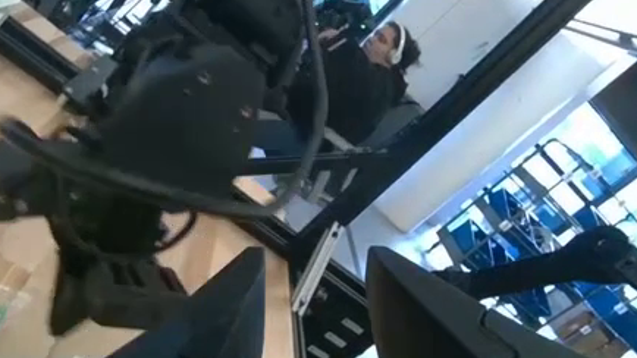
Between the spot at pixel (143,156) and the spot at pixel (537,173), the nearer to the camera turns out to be the spot at pixel (143,156).
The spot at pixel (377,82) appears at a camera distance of 2.12 m.
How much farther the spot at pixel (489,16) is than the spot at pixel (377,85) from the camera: 2.24 m.
